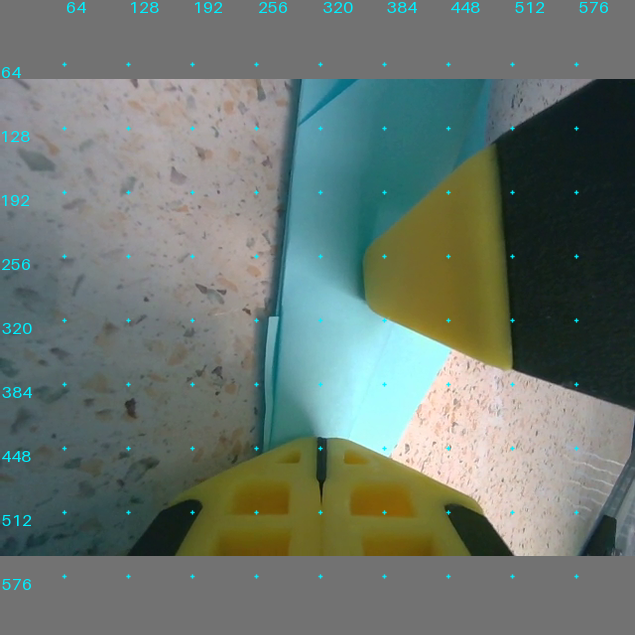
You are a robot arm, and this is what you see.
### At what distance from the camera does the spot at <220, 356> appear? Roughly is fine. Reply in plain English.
Roughly 8 cm.

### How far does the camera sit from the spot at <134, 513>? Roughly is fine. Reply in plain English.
Roughly 7 cm.

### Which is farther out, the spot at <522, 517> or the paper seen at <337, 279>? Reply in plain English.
My answer is the spot at <522, 517>.

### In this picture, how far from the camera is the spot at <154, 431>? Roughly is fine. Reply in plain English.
I'd estimate 7 cm.

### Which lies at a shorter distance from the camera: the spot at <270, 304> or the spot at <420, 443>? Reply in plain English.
The spot at <270, 304>.

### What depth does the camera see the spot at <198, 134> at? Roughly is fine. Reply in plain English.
The depth is 7 cm.

